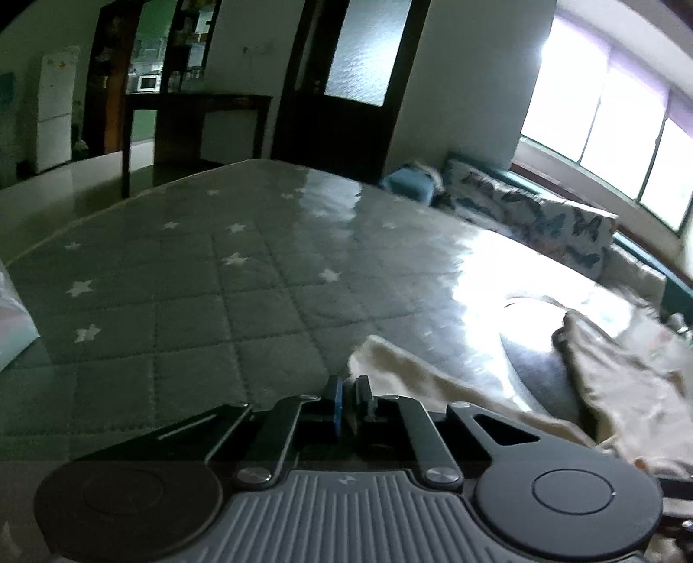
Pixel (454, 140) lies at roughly 6.0 feet from the camera.
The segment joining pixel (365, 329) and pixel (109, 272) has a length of 0.8 feet.
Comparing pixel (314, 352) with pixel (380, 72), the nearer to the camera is pixel (314, 352).
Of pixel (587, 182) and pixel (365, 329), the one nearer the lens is pixel (365, 329).
